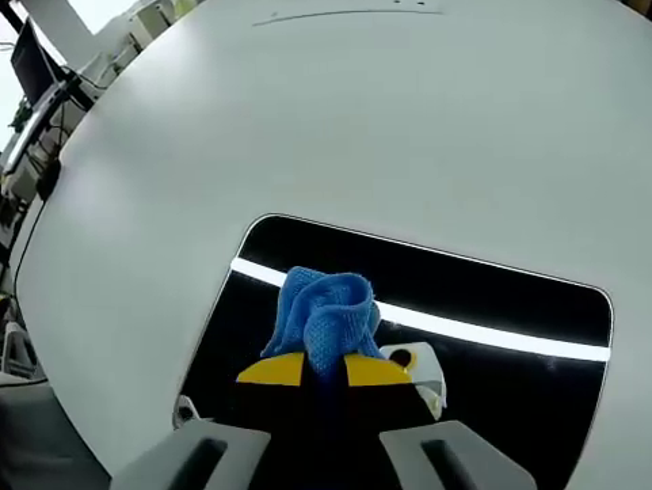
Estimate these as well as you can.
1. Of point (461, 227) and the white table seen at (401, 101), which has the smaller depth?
Point (461, 227)
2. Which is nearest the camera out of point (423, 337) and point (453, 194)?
Point (423, 337)
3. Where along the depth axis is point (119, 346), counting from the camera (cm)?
Roughly 17.2 centimetres
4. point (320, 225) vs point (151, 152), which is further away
Point (151, 152)
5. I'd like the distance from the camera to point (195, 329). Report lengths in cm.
Roughly 16.3 centimetres
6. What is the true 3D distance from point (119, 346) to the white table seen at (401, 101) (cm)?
Roughly 29.6 centimetres
